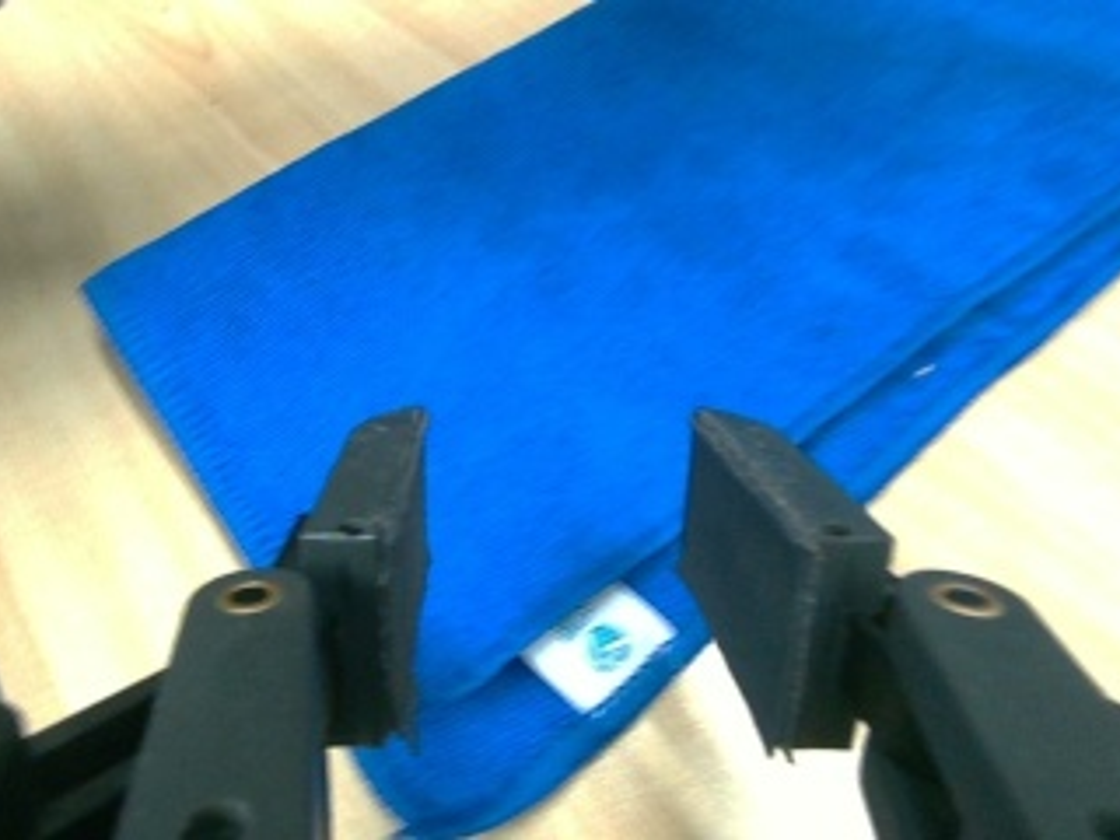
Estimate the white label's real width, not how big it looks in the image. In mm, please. Probably around 14 mm.
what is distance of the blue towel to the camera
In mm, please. Its depth is about 185 mm.
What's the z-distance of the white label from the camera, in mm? It's 136 mm away.
